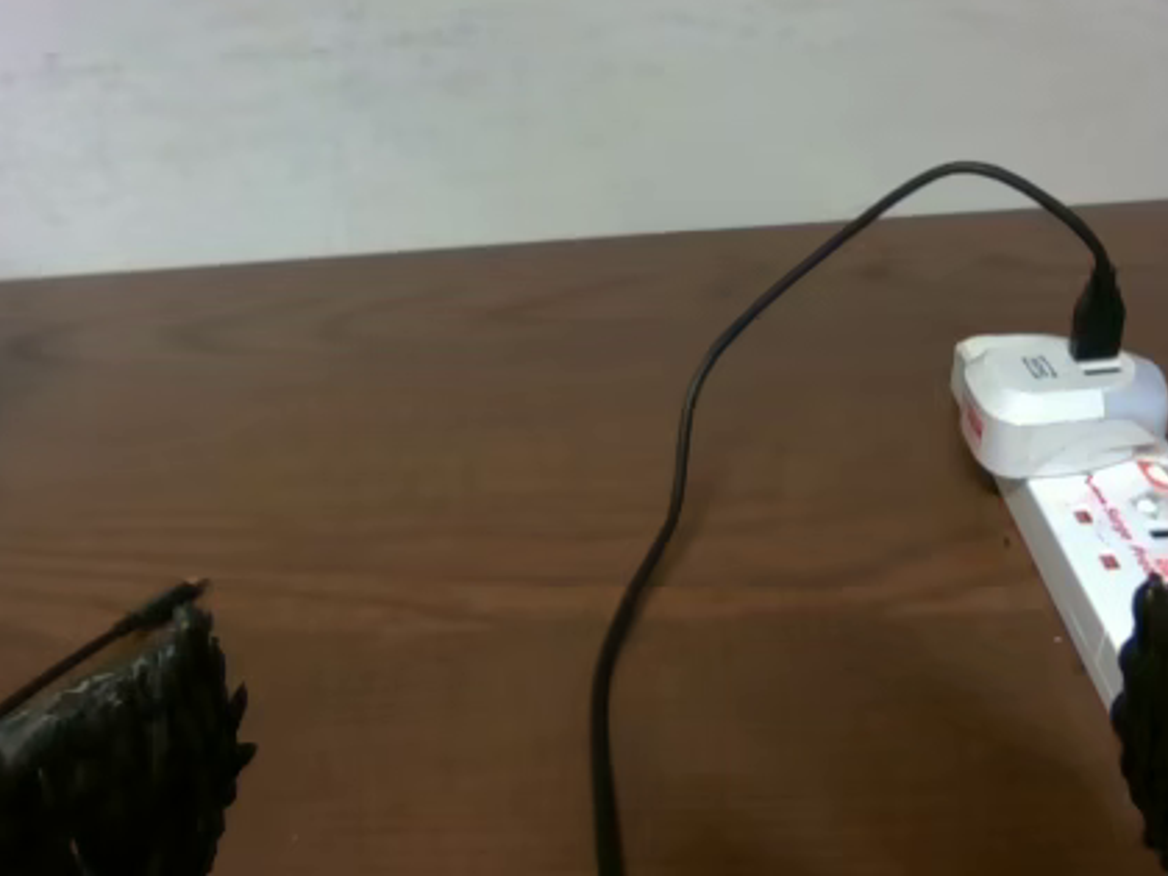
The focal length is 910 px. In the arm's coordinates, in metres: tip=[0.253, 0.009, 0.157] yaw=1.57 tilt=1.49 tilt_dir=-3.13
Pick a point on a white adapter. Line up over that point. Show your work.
White adapter: pixel (1063, 415)
Where the gripper would land: below the picture
Gap right in the picture ≈ 0.135 m
Gap up in the picture ≈ 0.211 m
Picture right, in the arm's axes = (cos(yaw), sin(yaw)) = (cos(1.57), sin(1.57)) = (0.001, 1.000)
Picture up, in the arm's axes = (-sin(yaw), cos(yaw)) = (-1.000, 0.001)
Move = gap right × picture right + gap up × picture up = 0.135 × (0.001, 1.000) + 0.211 × (-1.000, 0.001) = (-0.211, 0.135) m
Goal = tip + move = (0.253, 0.009) + (-0.211, 0.135) = (0.042, 0.144) m
Distance to move = √((-0.211)² + 0.135²) = 0.250 m
Lined up before moving (within 0.02 m)? 0.250 ≥ 0.02, so no
